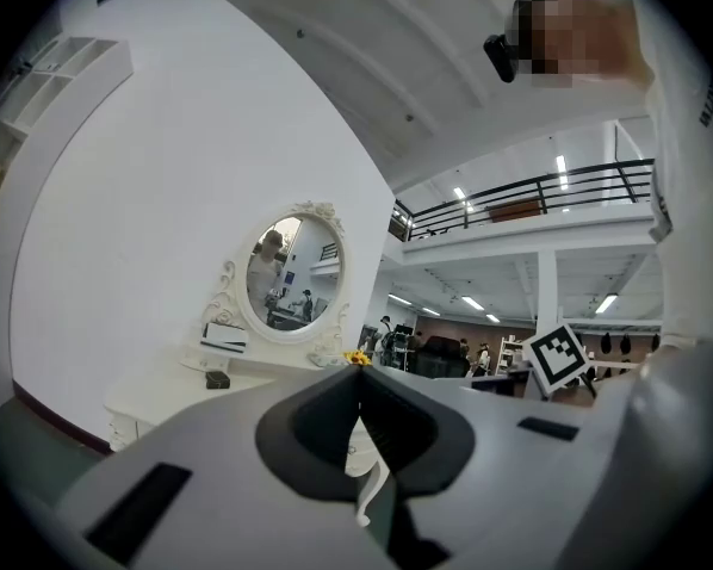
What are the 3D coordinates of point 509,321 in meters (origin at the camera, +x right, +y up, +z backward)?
(4.907, -1.203, -4.695)

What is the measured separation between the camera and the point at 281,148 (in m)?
0.732

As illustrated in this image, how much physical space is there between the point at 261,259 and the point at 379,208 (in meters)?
0.828

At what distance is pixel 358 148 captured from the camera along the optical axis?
1.028 m

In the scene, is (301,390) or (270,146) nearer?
(301,390)

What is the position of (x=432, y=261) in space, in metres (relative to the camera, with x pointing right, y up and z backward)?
(1.347, 0.411, -3.041)

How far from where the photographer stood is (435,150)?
3.427 metres

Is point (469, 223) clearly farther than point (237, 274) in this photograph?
Yes

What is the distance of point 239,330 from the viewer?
23.94 inches

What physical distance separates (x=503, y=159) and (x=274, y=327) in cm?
531.0

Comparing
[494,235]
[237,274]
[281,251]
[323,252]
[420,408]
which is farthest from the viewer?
[494,235]

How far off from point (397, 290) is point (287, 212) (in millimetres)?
4579

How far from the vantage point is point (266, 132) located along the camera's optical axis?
676 mm

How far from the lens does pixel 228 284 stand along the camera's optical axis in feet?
2.060

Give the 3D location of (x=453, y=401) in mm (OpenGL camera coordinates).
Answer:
(40, -49, -63)

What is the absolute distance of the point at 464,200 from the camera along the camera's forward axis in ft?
9.482

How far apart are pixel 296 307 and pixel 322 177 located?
69.8 centimetres

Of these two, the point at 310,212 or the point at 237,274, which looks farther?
the point at 310,212

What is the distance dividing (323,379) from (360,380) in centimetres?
2.5

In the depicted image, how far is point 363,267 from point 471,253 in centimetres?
222.2

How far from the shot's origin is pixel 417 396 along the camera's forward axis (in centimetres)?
7.0

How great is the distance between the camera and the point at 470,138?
9.266 feet

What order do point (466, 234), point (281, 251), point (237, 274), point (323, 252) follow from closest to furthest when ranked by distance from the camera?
point (237, 274) < point (281, 251) < point (323, 252) < point (466, 234)
